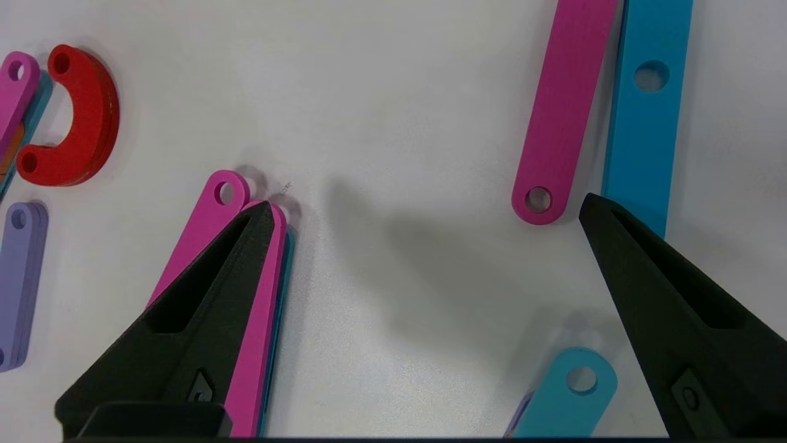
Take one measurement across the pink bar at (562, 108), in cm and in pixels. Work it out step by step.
Actual size: about 1.7 cm
Edges: (534, 101), (587, 115)
Size in the image = sqrt((587 - 534)^2 + (115 - 101)^2) = 55 px
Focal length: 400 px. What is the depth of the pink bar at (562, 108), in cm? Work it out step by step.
Depth = focal length * actual size / size in the image = 400 * 1.7 / 55 = 12.4 cm
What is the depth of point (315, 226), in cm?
16.2
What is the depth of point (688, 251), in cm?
13.0
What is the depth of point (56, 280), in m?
0.196
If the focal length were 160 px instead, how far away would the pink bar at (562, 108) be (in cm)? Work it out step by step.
Depth = focal length * actual size / size in the image = 160 * 1.7 / 55 = 4.9 cm
